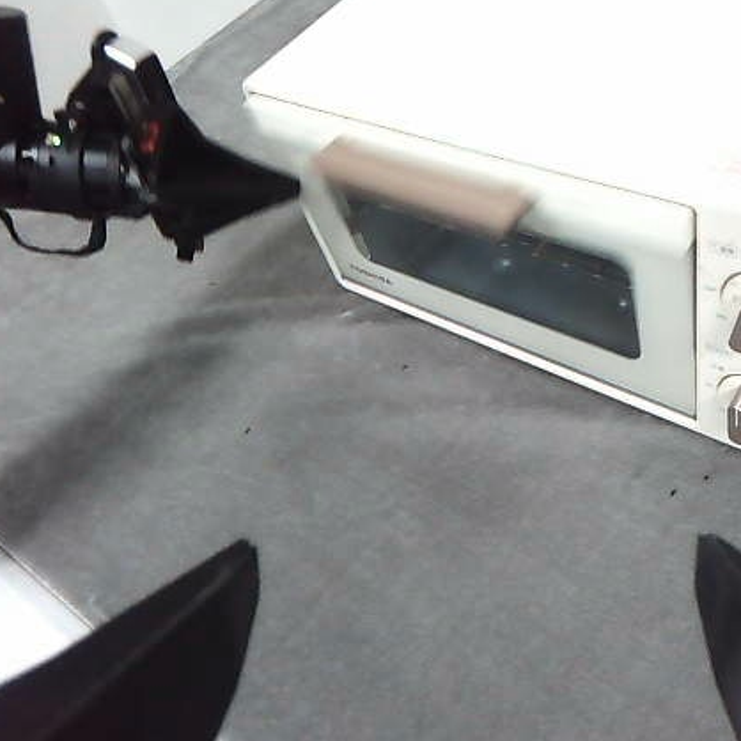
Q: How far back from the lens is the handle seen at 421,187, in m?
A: Around 0.416 m.
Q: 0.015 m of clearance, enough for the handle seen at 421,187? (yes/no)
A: no
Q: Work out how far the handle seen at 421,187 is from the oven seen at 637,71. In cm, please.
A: ~12.4 cm
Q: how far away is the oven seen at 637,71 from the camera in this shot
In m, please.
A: It's roughly 0.407 m from the lens.
